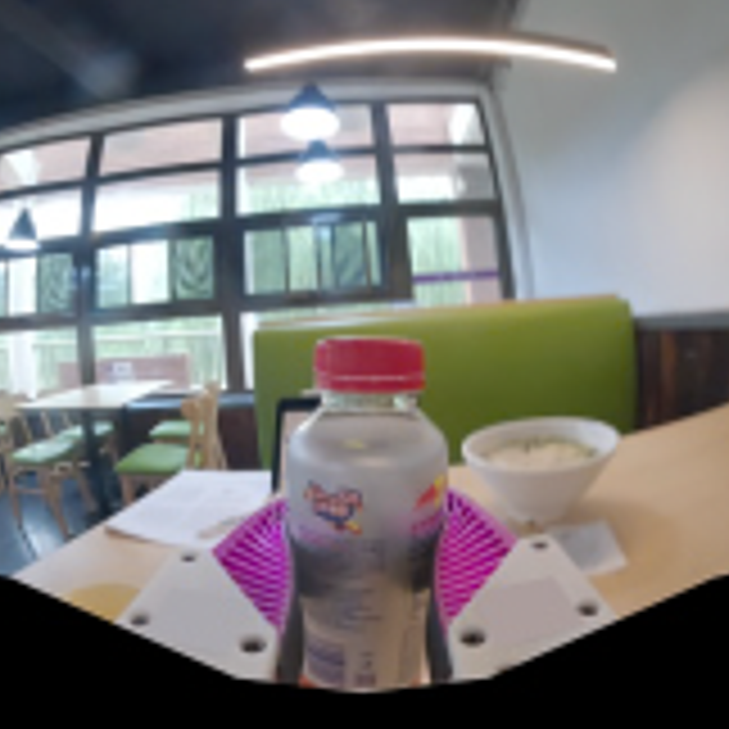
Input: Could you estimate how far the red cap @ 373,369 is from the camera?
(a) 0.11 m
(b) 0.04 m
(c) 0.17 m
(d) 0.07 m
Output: a
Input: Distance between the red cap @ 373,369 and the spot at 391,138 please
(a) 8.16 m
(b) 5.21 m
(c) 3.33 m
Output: c
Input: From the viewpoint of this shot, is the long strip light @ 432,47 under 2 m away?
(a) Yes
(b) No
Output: a
